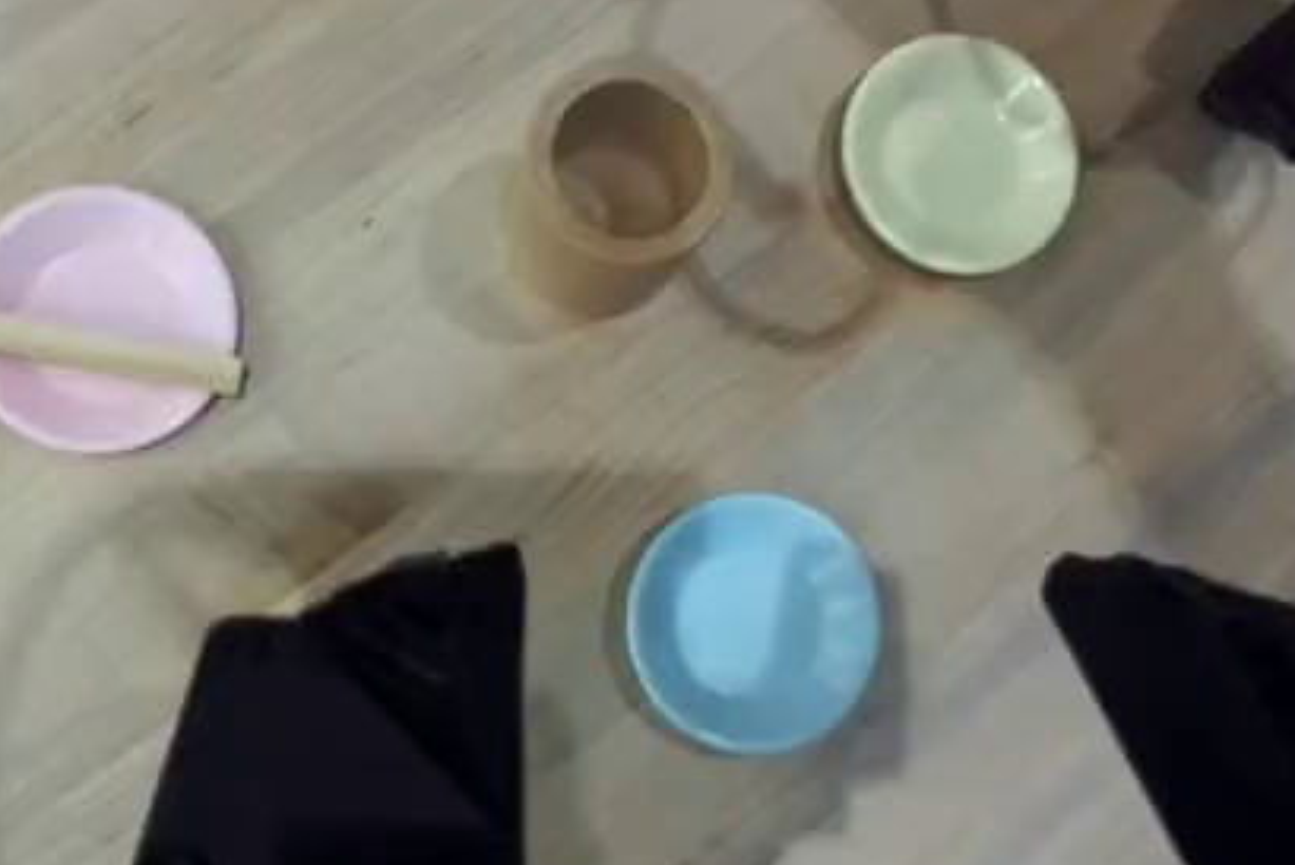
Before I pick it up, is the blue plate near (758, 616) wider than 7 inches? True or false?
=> False
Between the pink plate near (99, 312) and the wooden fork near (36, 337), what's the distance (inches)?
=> 0.8
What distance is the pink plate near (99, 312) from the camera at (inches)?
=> 13.4
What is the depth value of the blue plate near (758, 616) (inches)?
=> 14.1
